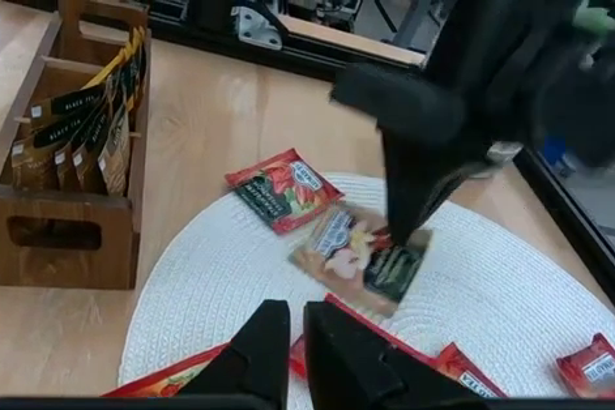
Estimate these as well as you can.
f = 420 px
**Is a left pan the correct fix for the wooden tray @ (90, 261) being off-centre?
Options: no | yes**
yes

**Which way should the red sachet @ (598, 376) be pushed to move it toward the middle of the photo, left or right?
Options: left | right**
left

